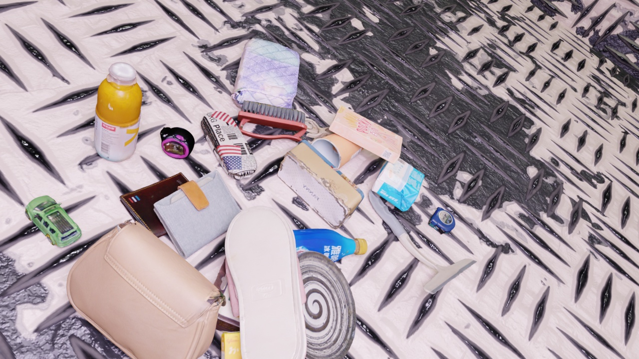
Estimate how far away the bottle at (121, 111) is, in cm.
73.9
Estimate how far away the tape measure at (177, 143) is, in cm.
83.2
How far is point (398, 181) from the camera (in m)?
0.949
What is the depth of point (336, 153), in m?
0.948
